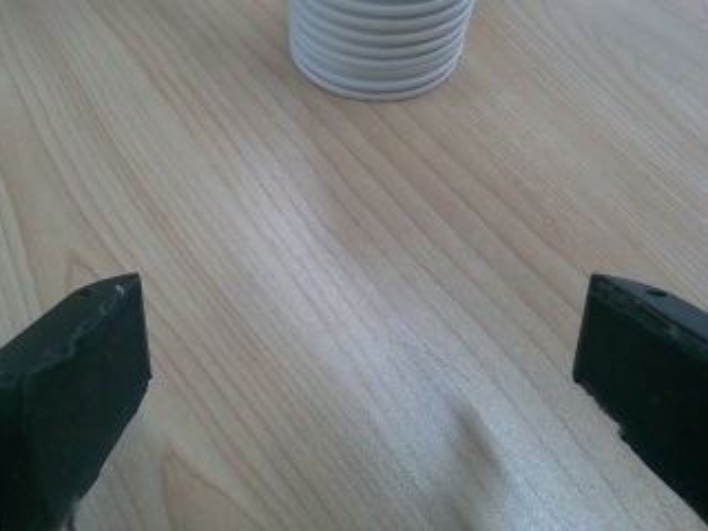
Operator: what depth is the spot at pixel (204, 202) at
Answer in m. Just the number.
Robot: 0.16
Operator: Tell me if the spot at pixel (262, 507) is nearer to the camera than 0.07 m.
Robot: Nope
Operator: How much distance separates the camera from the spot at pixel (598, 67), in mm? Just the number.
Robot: 209
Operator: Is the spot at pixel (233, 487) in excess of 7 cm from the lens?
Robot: Yep
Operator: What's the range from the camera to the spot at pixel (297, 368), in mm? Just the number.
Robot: 137
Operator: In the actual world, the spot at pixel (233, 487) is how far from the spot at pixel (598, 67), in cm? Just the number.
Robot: 21
